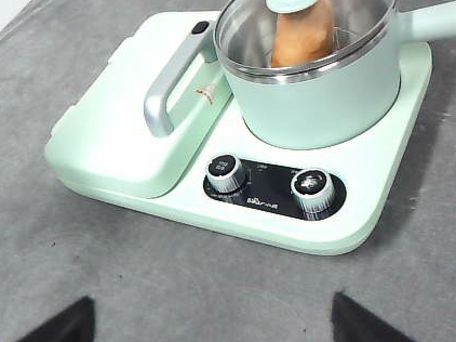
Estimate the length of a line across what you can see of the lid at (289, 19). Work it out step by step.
Physical size ≈ 15.2 cm
Edge pixels: (217, 22), (390, 16)
Size in the image = √((390 − 217)² + (22 − 16)²) = 173 px
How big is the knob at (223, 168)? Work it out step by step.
Physical size ≈ 3.6 cm
Edge pixels: (217, 156), (234, 190)
Size in the image = √((234 − 217)² + (190 − 156)²) = 38 px
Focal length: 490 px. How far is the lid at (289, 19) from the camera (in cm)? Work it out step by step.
Distance from the camera = focal length × physical size ÷ size in the image = 490 × 15.2 ÷ 173 = 43.1 cm
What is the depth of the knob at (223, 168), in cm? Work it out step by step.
Distance from the camera = focal length × physical size ÷ size in the image = 490 × 3.6 ÷ 38 = 46.4 cm
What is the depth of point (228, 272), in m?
0.458
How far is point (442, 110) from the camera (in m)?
0.489
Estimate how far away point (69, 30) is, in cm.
88.0
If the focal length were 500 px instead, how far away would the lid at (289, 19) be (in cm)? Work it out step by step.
Distance from the camera = focal length × physical size ÷ size in the image = 500 × 15.2 ÷ 173 = 43.9 cm
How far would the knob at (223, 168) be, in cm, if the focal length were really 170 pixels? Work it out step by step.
Distance from the camera = focal length × physical size ÷ size in the image = 170 × 3.6 ÷ 38 = 16.1 cm
